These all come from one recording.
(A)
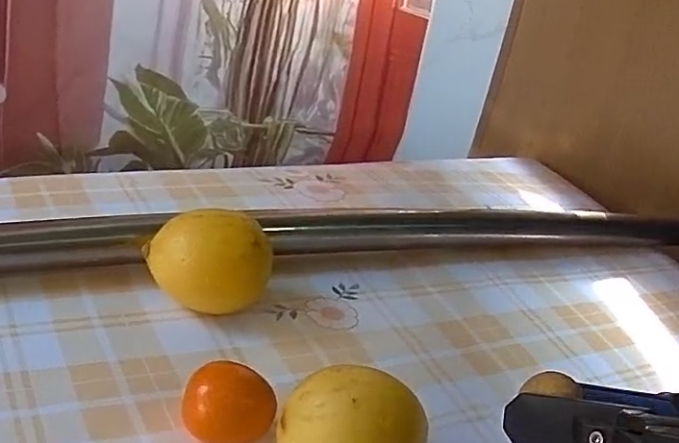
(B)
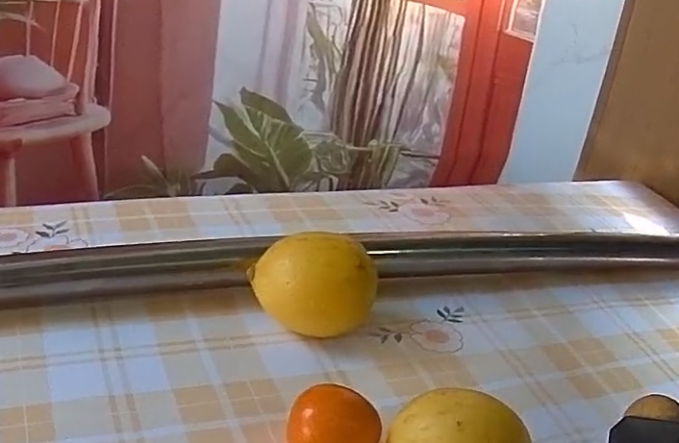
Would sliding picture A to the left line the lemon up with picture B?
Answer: no
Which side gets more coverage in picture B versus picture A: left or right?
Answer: left
